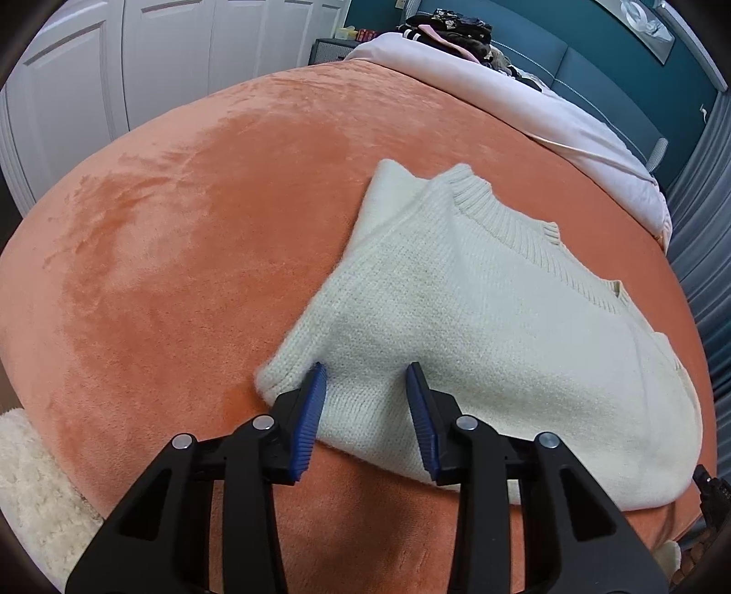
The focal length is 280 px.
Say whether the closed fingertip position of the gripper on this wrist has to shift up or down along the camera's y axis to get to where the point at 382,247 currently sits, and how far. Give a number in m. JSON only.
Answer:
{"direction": "up", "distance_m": 0.061}

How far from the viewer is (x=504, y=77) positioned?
61.6 cm

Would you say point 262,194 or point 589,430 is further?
point 262,194

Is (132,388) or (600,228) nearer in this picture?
(132,388)

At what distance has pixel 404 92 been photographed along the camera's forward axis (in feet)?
1.637

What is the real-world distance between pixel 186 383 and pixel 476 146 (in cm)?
49.8

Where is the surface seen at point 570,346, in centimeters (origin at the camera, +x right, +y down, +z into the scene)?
(13.8, 3.1, 15.1)

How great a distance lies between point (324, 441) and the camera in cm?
10.9

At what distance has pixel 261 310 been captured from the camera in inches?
5.39

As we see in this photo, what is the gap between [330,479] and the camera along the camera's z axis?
102 mm

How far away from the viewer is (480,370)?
0.400ft

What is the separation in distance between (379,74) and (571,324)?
0.744 meters

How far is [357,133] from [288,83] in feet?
0.702

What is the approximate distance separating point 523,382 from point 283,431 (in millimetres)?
115

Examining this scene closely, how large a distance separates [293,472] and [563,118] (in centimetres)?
113.4

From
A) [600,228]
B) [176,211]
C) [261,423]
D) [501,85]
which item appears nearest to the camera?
[261,423]

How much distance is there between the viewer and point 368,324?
11.9cm

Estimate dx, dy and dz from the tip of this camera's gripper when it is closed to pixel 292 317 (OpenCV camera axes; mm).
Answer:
(-37, -26, 10)

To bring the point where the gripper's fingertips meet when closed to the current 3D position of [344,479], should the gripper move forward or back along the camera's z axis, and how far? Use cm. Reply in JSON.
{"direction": "back", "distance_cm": 2.7}

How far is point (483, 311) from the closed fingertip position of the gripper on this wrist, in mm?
71

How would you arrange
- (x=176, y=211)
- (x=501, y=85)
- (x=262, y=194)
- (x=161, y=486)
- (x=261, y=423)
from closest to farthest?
(x=161, y=486)
(x=261, y=423)
(x=176, y=211)
(x=262, y=194)
(x=501, y=85)

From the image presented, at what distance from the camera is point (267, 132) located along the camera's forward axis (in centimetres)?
24.3

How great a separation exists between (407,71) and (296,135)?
2.350 ft

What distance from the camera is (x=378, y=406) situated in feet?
0.378

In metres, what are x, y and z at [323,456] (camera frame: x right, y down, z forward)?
(-0.018, 0.068, 0.107)

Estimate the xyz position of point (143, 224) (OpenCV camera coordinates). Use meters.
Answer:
(-0.150, -0.051, 0.142)

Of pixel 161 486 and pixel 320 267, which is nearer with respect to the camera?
pixel 161 486
